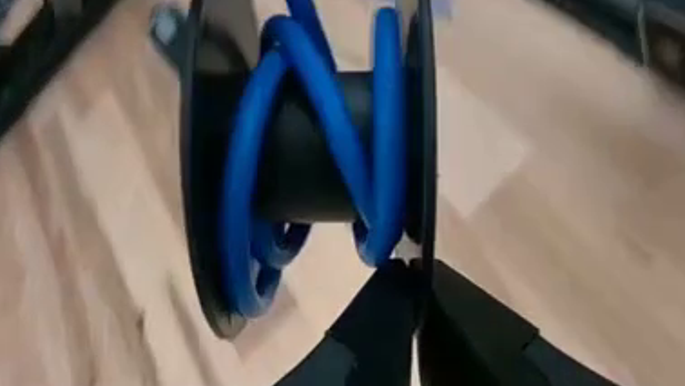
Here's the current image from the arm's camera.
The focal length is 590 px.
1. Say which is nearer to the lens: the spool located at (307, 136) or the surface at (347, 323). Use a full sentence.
Of the two, the spool located at (307, 136) and the surface at (347, 323), the one nearest the camera is the surface at (347, 323).
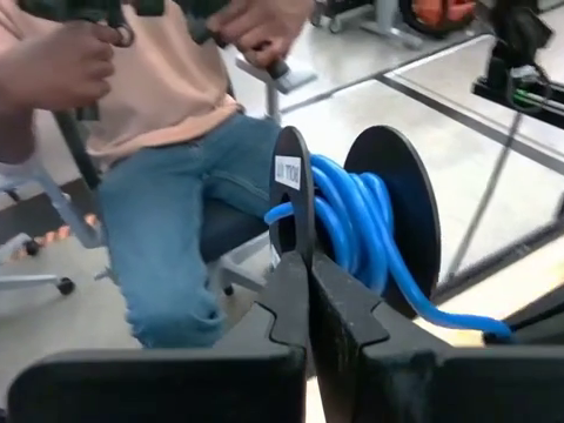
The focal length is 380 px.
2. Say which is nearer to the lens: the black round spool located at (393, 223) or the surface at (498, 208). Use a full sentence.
Of the two, the black round spool located at (393, 223) and the surface at (498, 208), the one nearest the camera is the black round spool located at (393, 223).
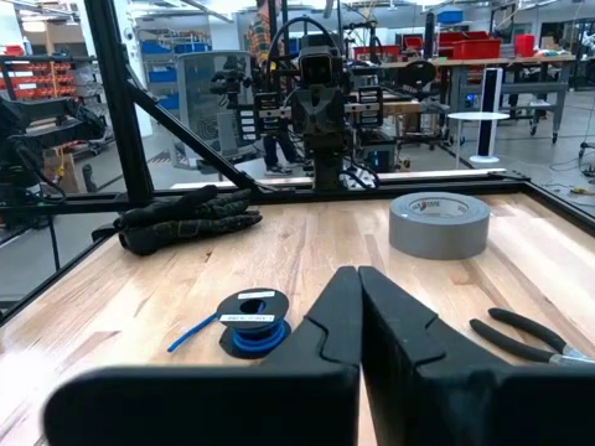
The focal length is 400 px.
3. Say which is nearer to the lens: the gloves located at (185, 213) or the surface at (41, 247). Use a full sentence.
Of the two, the gloves located at (185, 213) and the surface at (41, 247), the one nearest the camera is the gloves located at (185, 213).
